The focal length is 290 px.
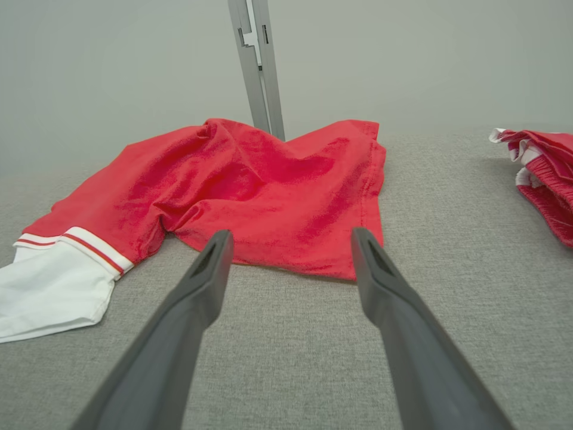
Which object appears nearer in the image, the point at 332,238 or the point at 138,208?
the point at 332,238

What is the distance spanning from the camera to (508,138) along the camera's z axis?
28.8 centimetres

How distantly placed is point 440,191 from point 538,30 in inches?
22.20

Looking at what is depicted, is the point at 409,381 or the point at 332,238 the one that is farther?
the point at 332,238

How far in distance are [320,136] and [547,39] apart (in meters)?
0.60

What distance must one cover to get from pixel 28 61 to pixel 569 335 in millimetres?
1067

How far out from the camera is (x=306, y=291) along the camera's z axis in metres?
0.22

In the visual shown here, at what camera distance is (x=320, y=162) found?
1.001ft

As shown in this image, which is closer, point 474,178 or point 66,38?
point 474,178

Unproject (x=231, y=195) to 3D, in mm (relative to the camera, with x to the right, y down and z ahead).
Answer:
(-57, -20, 306)

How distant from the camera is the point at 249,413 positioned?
0.541 feet

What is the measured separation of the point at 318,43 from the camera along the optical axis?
62.4 centimetres

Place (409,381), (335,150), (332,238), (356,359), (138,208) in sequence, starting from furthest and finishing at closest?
1. (335,150)
2. (138,208)
3. (332,238)
4. (356,359)
5. (409,381)

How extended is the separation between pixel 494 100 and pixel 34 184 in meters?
0.91

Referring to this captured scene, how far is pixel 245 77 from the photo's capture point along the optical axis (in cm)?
68.1

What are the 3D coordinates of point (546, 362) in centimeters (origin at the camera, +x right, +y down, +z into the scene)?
(14.9, 8.4, 16.5)

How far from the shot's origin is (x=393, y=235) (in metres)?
0.25

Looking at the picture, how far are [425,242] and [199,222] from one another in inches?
7.55

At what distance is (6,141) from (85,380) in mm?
1014

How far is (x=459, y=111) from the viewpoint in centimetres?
68.1

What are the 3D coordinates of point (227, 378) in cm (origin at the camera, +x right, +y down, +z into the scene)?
(-3.6, 10.1, 18.0)

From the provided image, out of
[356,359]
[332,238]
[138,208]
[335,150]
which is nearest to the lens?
[356,359]

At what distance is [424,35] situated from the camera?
59.6 cm
